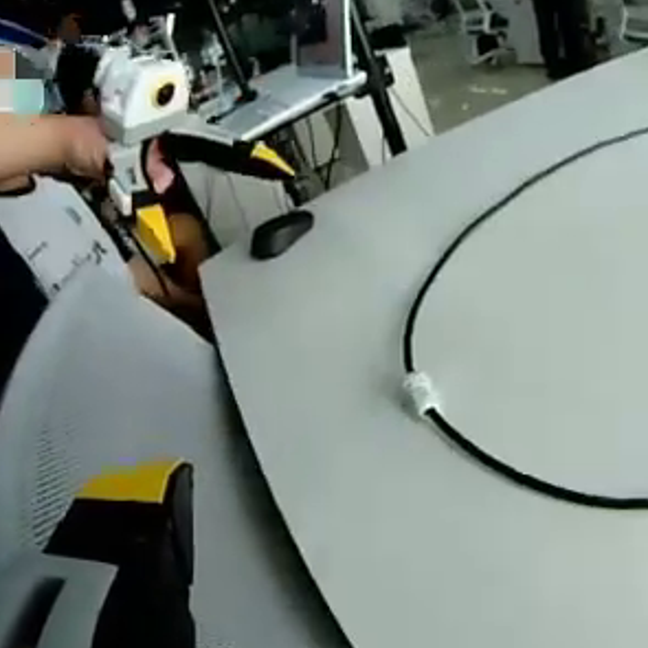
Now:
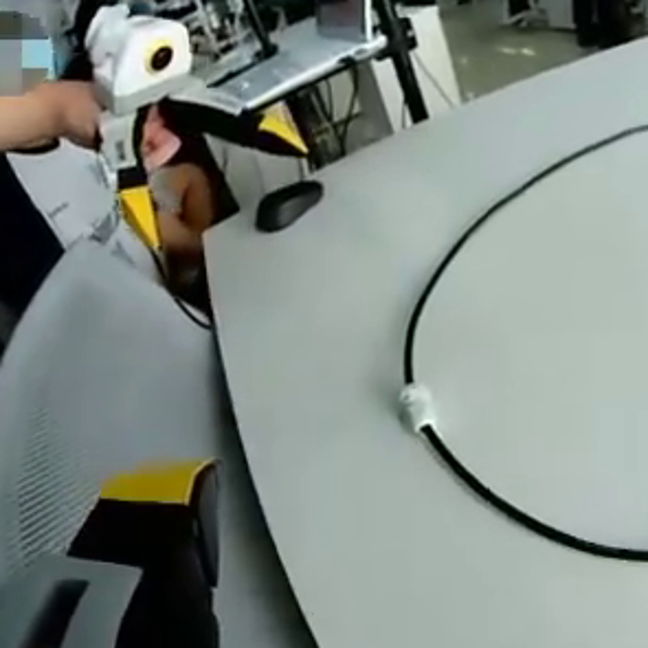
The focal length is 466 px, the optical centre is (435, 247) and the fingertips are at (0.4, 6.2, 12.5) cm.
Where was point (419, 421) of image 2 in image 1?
[423, 405]
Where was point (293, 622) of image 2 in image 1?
[312, 602]
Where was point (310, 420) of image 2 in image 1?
[317, 415]
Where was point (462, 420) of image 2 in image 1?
[465, 404]
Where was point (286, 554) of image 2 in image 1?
[301, 536]
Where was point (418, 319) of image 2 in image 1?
[414, 319]
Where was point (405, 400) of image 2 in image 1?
[407, 388]
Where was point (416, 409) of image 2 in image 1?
[419, 395]
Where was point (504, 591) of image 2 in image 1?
[514, 551]
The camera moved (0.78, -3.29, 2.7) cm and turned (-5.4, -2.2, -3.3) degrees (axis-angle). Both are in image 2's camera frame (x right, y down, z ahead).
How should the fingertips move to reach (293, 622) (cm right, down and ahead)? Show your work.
Same point in image 1: (312, 602)
Lens distortion: too large to triangulate
Depth by eye ≈ 19.6 cm
Right of the camera ≈ -8.3 cm
Down from the camera ≈ 21.8 cm
From the fingertips = (right, down, depth) - fingertips = (-8.3, 21.8, 19.6) - (0.4, 6.2, 12.5) = (-8.7, 15.6, 7.1) cm
Between the fingers? no
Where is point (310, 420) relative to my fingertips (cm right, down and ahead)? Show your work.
Same point in image 1: (317, 415)
Lens distortion: large, but it has little effect on this depth
Corrected for the turn = (317, 415) rotated by (5.4, 2.2, 3.3) degrees = (331, 359)
Disparity in y = 359 - 420 = -61 px
Pixels from centre = 359 - 247 = 112 px
Depth = (focal length * move down - pixels from centre * move ahead) / disparity = (466 * (-3.29) - 112 * 2.7) / (-61) = (-1533.14 - 302.4) / (-61) = -1835.54 / (-61) = 30.1 cm
Right of the camera ≈ -8.7 cm
Down from the camera ≈ 12.0 cm
From the fingertips = (right, down, depth) - fingertips = (-8.7, 12.0, 30.1) - (0.4, 6.2, 12.5) = (-9.1, 5.8, 17.6) cm
Between the fingers? no
